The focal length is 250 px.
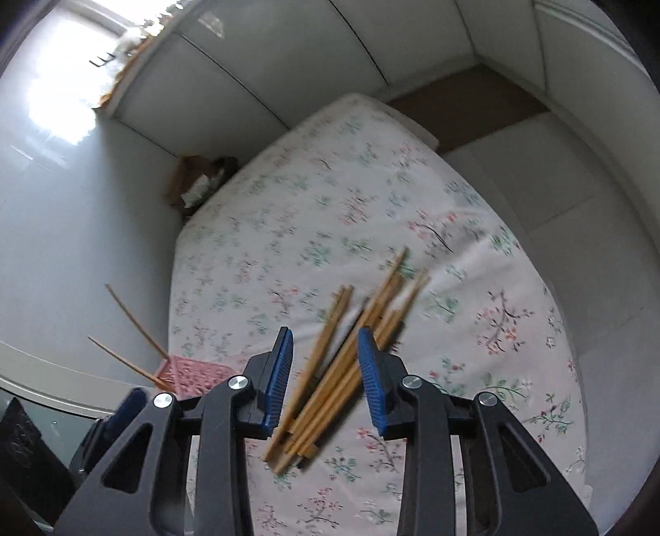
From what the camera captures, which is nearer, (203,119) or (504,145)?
(504,145)

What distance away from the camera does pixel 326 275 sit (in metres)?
0.296

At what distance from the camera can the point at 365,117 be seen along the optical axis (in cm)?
35.0

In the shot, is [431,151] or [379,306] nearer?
[379,306]

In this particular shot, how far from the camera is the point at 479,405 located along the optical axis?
0.192 ft

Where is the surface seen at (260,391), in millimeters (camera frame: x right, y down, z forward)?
(-21, 38, 75)

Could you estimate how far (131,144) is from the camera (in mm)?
623

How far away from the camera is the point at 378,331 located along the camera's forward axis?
23.5 cm

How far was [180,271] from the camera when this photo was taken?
52.2 cm

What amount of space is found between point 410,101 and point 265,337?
91.7 centimetres

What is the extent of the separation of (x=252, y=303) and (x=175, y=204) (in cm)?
62.2

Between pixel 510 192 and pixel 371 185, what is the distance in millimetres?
430

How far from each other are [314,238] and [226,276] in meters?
0.185

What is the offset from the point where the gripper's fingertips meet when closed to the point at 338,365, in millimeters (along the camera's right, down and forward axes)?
(12, 55, 114)

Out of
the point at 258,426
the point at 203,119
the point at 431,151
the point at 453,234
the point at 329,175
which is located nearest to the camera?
the point at 258,426

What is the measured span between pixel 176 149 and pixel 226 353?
2.793ft

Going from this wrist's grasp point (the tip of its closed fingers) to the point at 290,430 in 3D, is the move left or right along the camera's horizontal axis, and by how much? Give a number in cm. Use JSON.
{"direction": "left", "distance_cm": 4.0}

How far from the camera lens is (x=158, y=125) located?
2.168 ft

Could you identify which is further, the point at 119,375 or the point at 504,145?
the point at 504,145

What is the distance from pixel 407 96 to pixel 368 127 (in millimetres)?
653

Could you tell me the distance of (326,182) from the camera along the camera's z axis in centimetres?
34.8

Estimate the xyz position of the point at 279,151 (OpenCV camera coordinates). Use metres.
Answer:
(-0.087, -0.234, 0.445)

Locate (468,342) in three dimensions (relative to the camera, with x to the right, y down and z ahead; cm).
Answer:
(12.0, 5.7, 18.4)

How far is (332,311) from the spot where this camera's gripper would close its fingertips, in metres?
0.143

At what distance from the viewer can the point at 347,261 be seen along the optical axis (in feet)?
0.940

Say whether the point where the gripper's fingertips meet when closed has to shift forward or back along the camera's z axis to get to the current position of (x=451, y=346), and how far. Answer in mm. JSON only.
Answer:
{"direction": "forward", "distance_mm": 62}

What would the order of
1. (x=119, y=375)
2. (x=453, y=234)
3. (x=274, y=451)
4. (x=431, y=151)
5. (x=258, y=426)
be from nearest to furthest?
(x=258, y=426)
(x=453, y=234)
(x=274, y=451)
(x=431, y=151)
(x=119, y=375)
